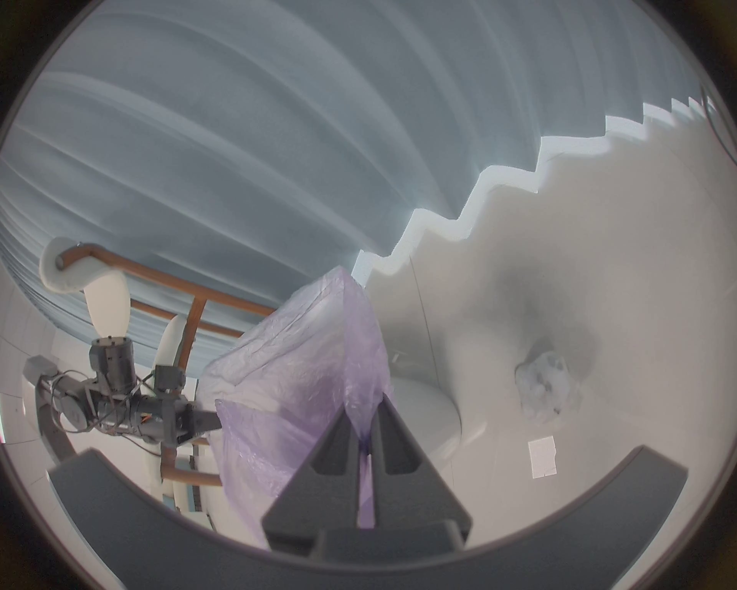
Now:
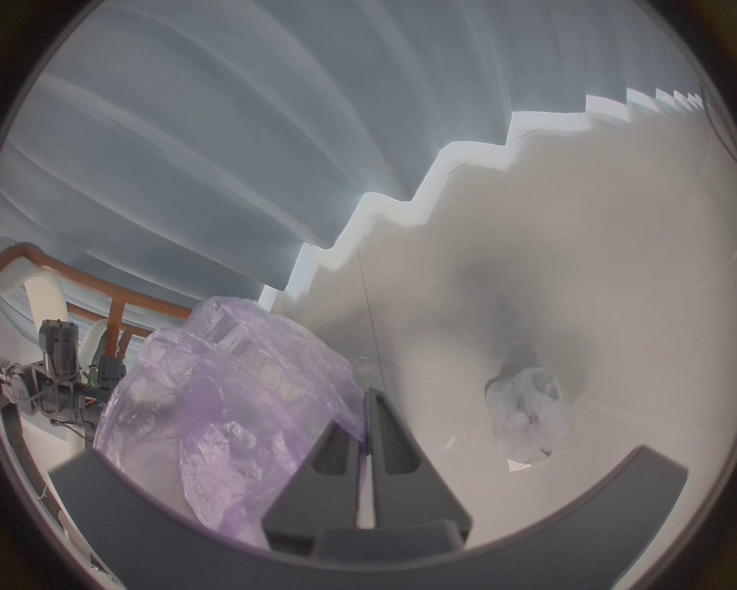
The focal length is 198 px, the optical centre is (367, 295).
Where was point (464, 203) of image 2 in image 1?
[500, 222]
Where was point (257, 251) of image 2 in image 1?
[322, 257]
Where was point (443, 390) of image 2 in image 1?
[482, 371]
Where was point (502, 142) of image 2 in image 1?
[533, 168]
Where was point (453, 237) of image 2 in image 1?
[491, 251]
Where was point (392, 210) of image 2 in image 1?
[439, 225]
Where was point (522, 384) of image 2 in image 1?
[541, 364]
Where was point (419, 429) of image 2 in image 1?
[462, 403]
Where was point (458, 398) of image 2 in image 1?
[494, 378]
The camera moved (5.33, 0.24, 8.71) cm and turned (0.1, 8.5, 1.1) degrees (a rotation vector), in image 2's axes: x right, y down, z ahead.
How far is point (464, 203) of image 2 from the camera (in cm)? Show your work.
In image 1: (500, 222)
Lens distortion: too large to triangulate
Depth by eye ≈ 30.8 cm
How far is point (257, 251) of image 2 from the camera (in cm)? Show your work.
In image 1: (322, 257)
Lens distortion: too large to triangulate
Depth by eye ≈ 41.4 cm
